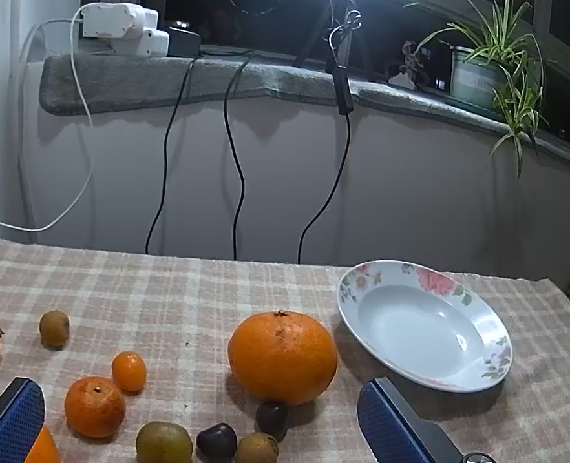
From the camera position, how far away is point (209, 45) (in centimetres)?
118.5

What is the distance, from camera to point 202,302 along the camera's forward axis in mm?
339

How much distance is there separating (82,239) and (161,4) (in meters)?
0.91

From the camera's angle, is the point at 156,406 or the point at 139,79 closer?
the point at 156,406

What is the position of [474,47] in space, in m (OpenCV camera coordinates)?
(0.401, -0.374, 0.684)

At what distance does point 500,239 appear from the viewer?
0.71 m

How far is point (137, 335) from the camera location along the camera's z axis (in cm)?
28.7

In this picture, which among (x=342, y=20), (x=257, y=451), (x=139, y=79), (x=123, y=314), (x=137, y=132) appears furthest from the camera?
(x=342, y=20)

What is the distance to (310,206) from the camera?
1.989 feet

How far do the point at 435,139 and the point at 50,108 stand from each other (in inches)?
22.17

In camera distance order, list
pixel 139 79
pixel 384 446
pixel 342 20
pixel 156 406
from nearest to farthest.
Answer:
pixel 384 446
pixel 156 406
pixel 139 79
pixel 342 20

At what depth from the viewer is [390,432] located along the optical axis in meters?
0.09

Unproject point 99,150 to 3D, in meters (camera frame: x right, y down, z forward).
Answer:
(-0.252, -0.119, 0.503)

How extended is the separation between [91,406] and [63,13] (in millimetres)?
668

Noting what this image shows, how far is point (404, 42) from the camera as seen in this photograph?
1189 millimetres

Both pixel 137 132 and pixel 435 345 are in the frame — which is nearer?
pixel 435 345

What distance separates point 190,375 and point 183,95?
0.37m

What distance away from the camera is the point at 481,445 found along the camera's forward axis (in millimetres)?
246

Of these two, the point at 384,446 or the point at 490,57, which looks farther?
the point at 490,57

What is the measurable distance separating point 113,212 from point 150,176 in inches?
3.20

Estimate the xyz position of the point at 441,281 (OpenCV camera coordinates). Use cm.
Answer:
(16.9, 4.8, 39.9)

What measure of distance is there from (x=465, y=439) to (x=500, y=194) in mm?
536

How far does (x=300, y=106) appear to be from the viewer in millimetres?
531
